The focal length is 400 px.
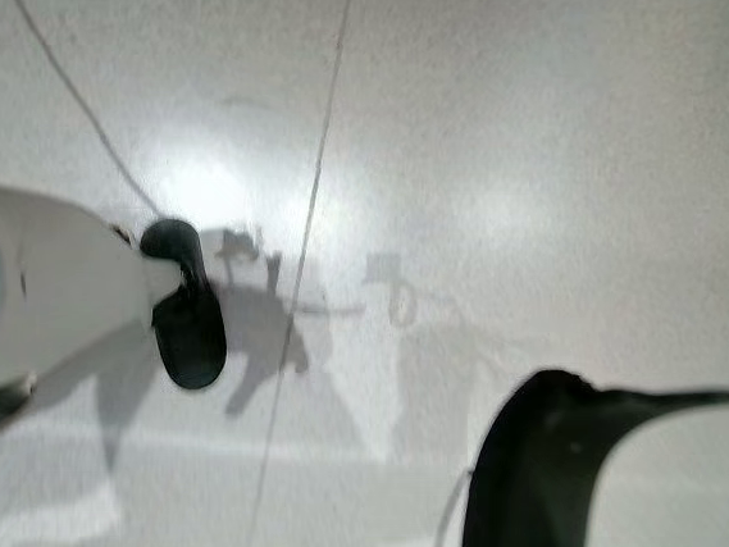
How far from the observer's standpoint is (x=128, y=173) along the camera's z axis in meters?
0.220

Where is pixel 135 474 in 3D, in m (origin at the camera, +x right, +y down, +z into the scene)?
(-0.135, 0.117, 0.240)

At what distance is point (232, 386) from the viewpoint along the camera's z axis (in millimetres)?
240

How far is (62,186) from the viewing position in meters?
0.217

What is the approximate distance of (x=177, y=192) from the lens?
22.3 cm

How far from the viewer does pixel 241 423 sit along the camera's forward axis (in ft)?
0.802

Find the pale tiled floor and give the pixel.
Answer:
(532, 131)

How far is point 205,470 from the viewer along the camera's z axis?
24.5cm

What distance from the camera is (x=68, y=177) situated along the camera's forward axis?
21.6 centimetres

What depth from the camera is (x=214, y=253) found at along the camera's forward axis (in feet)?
0.750

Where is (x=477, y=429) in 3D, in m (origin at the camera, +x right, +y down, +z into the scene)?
(0.066, 0.092, 0.254)

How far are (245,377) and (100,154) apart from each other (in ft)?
0.500
